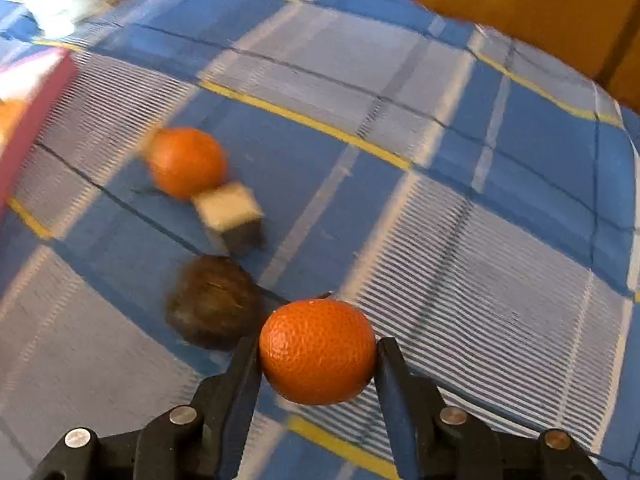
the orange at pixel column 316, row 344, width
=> About 35 millimeters.
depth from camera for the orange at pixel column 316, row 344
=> The orange at pixel column 316, row 344 sits about 99 millimeters away.
